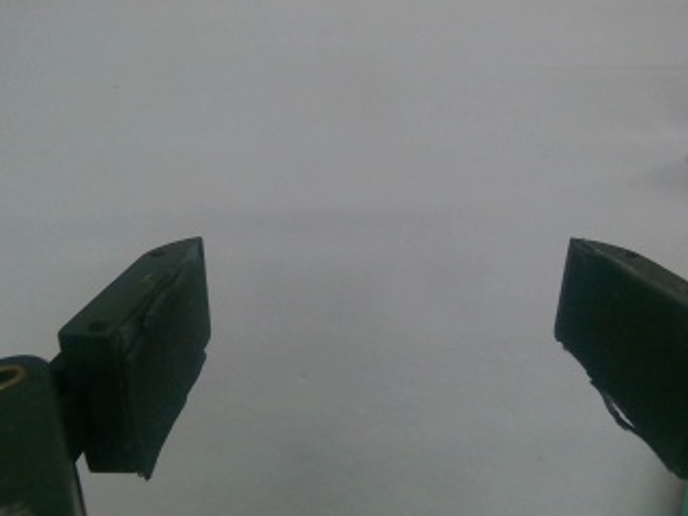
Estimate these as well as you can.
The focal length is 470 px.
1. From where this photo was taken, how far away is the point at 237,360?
about 14.6cm
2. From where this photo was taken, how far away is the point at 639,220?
about 19.7cm
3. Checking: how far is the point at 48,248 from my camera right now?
about 16.5cm
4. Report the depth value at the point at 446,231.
about 18.4cm
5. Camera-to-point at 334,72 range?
about 24.4cm
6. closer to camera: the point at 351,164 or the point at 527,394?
the point at 527,394
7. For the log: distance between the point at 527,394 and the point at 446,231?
about 6.8cm
